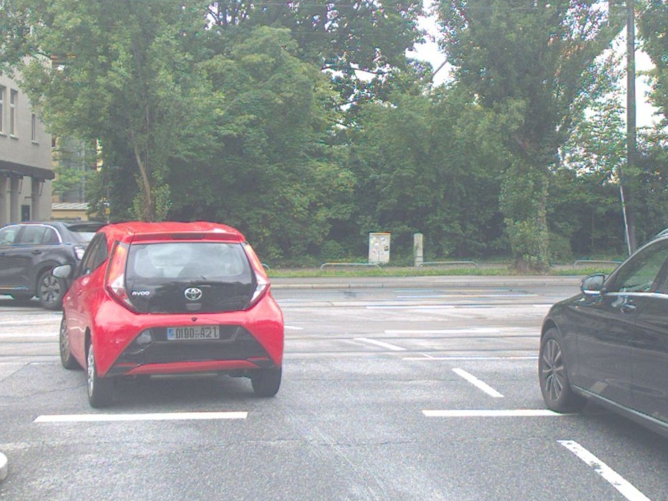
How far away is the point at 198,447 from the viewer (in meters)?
7.32

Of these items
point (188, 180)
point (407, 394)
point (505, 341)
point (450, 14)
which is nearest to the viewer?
point (407, 394)

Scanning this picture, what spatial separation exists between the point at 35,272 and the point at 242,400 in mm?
11218

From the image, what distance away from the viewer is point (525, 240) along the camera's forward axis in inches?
1242

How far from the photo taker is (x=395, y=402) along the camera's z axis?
9043 mm

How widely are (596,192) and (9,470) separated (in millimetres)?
34637

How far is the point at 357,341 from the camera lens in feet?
43.6

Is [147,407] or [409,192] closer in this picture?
[147,407]

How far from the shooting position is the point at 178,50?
101ft

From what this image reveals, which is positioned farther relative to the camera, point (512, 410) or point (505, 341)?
point (505, 341)

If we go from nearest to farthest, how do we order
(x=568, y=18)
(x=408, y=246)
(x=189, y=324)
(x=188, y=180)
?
(x=189, y=324)
(x=568, y=18)
(x=188, y=180)
(x=408, y=246)

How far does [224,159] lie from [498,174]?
9.67 metres

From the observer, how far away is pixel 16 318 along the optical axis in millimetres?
17551

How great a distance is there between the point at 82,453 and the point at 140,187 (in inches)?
1223

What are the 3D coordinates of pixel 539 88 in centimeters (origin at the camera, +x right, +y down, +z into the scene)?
(596, -447, 3104)

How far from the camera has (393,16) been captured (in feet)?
156

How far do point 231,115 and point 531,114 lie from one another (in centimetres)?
1102

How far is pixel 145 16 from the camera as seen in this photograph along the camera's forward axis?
97.6 ft

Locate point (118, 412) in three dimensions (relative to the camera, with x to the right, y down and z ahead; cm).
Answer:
(-171, 122, 862)

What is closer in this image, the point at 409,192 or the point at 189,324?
the point at 189,324

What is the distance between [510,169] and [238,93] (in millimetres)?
14133

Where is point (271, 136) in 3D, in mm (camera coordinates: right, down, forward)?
(-2248, -3939, 38771)

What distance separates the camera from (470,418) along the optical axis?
825 centimetres
